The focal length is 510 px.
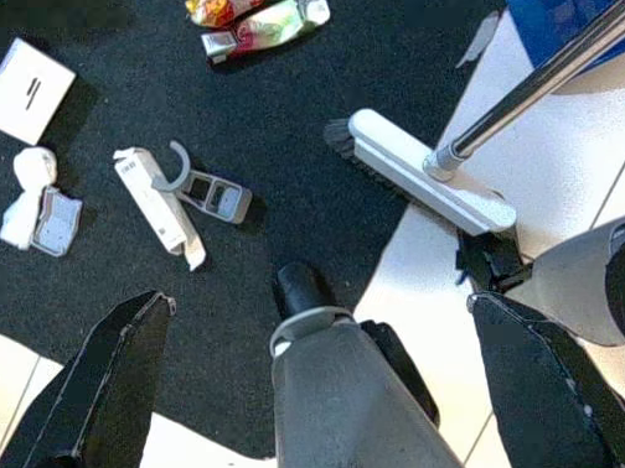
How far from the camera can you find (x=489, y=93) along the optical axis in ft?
2.122

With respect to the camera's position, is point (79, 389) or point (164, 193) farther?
point (164, 193)

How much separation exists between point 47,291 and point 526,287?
574 millimetres

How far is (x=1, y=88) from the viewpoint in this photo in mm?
565

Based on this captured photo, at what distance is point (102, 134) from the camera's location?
24.68 inches

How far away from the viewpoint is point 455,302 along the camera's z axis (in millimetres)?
665

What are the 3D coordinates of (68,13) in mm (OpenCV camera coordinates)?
(-306, -278, 619)

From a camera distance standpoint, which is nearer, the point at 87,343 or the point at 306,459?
the point at 87,343

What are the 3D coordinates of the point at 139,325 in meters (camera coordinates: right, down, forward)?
(-0.031, 0.017, 0.090)

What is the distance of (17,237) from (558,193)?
0.695 meters

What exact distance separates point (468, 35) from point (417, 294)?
0.332m

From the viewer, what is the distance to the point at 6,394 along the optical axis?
65.3 centimetres

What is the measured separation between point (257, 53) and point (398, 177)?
0.241 metres

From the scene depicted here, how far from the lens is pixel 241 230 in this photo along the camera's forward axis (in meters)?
0.644

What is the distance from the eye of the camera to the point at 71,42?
0.621 m

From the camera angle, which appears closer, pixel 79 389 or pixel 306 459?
pixel 79 389

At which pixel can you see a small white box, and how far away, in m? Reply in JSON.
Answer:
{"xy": [26, 91], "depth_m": 0.568}

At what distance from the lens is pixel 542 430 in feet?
0.272
